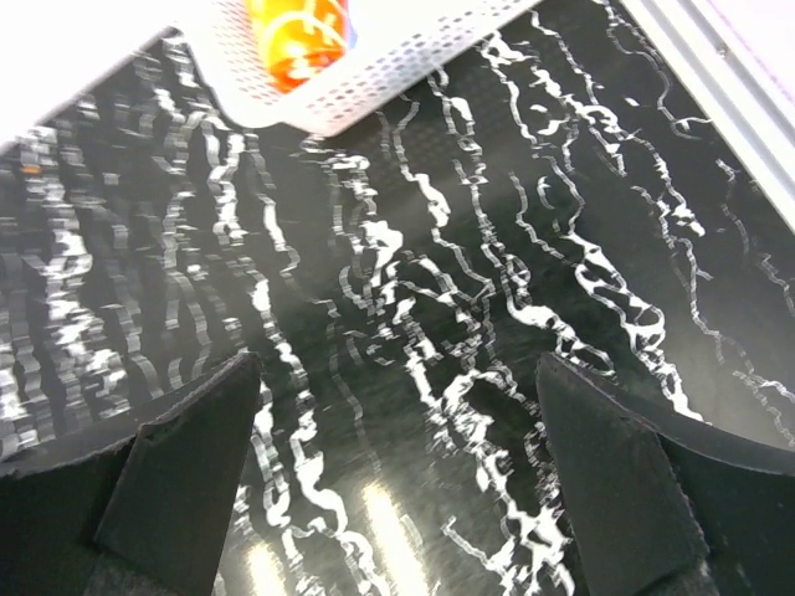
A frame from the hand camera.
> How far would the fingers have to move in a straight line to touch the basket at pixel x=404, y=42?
12 inches
